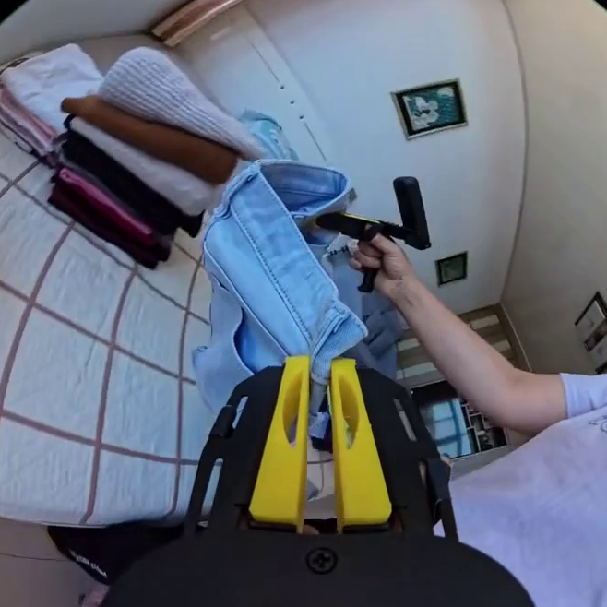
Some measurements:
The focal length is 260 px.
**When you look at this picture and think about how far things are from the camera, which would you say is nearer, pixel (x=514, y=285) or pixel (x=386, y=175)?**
pixel (x=386, y=175)

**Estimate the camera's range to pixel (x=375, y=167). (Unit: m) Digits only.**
2.57

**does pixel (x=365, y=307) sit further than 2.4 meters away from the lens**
Yes

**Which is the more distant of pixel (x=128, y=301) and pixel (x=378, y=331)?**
pixel (x=378, y=331)

